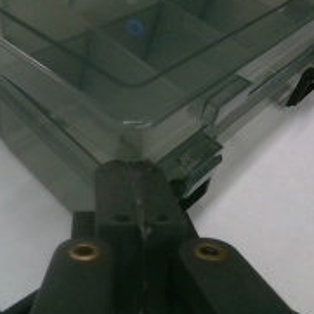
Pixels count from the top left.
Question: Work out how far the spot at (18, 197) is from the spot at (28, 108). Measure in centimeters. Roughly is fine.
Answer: Roughly 4 centimeters.

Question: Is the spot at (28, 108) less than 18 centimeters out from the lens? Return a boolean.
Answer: True

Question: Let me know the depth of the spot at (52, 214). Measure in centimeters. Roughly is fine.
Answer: Roughly 14 centimeters.

